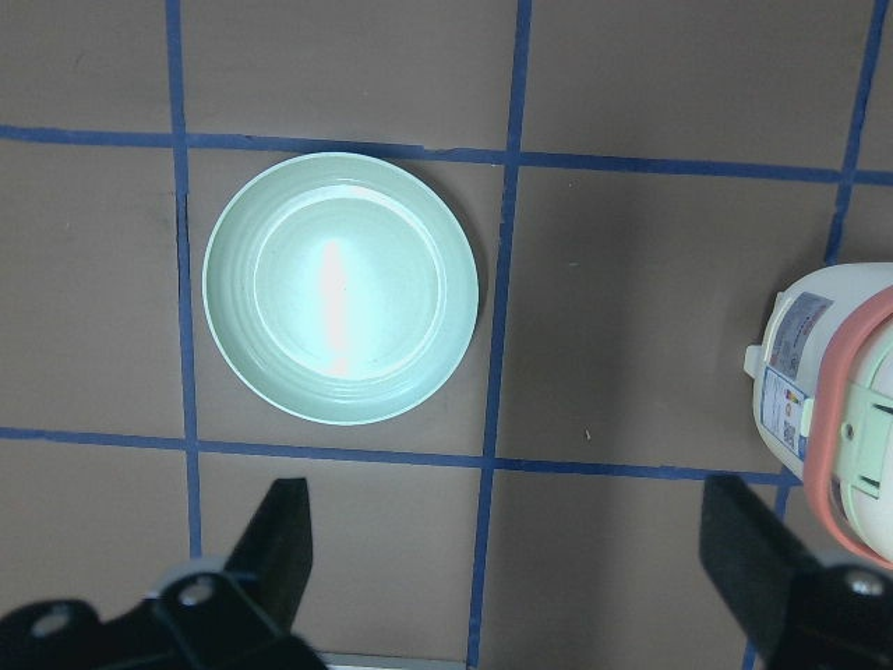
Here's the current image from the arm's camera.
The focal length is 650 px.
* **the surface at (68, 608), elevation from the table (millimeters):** 397
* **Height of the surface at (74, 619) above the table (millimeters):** 400
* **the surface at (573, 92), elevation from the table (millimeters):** 0
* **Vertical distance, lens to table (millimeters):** 489
